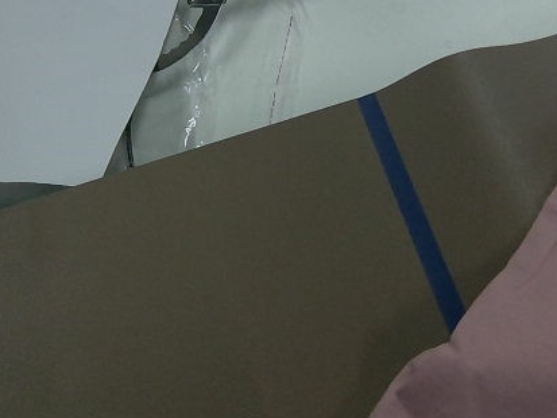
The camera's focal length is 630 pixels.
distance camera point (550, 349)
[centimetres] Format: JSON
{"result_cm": 26.6}
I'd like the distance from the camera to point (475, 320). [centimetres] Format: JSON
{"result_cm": 27.6}
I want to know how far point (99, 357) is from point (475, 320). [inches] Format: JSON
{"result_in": 6.8}
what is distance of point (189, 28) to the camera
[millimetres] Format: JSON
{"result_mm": 499}
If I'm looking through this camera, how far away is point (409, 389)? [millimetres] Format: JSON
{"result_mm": 270}
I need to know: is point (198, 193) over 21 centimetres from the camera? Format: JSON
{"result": true}
